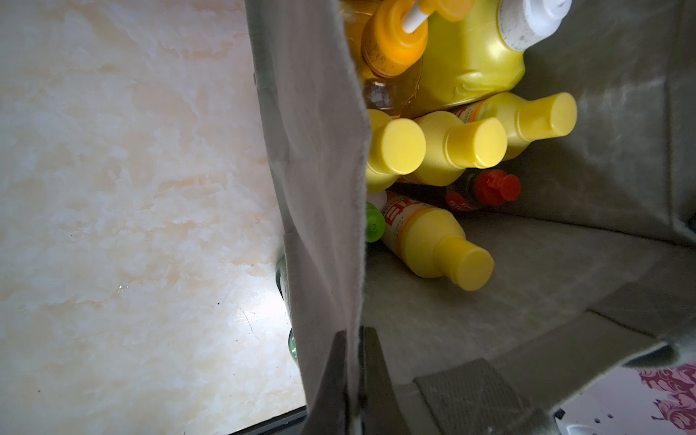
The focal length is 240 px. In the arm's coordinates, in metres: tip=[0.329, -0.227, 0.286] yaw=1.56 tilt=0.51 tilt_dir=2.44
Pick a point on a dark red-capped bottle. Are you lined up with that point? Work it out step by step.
Dark red-capped bottle: at (489, 187)
Where the gripper would land: (287, 231)
Error right in the image ≈ 0.155 m
Error up in the image ≈ 0.058 m
Image right, in the arm's axes = (cos(yaw), sin(yaw)) = (cos(1.56), sin(1.56)) = (0.011, 1.000)
Image up, in the arm's axes = (-sin(yaw), cos(yaw)) = (-1.000, 0.011)
Move = error right · image right + error up · image up = 0.155 · (0.011, 1.000) + 0.058 · (-1.000, 0.011) = (-0.056, 0.156) m
Target = tip + move = (0.329, -0.227) + (-0.056, 0.156) = (0.273, -0.071) m
Length of the move = √((-0.056)² + 0.156²) = 0.166 m
Lined up (within 0.02 m)? 0.166 ≥ 0.02, so no
